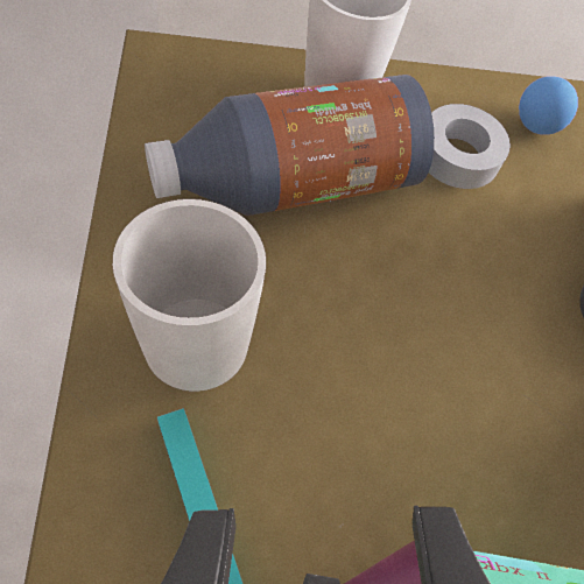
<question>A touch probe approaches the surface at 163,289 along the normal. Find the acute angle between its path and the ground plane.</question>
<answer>4°</answer>
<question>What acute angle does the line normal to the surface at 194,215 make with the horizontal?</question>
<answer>1°</answer>
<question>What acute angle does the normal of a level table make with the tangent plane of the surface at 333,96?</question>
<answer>82°</answer>
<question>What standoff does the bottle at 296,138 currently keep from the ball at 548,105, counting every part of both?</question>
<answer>0.104 m</answer>
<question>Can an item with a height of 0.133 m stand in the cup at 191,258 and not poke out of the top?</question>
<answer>No</answer>
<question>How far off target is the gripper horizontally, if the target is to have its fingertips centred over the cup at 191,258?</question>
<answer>0.133 m</answer>
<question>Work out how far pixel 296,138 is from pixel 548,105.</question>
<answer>0.199 m</answer>
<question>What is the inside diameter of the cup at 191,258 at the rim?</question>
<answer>0.057 m</answer>
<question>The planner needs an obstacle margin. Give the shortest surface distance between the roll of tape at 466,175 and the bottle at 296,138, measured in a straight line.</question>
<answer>0.021 m</answer>
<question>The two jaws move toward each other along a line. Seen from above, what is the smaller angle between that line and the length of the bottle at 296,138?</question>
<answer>19°</answer>
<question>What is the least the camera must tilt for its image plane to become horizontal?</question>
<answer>31°</answer>
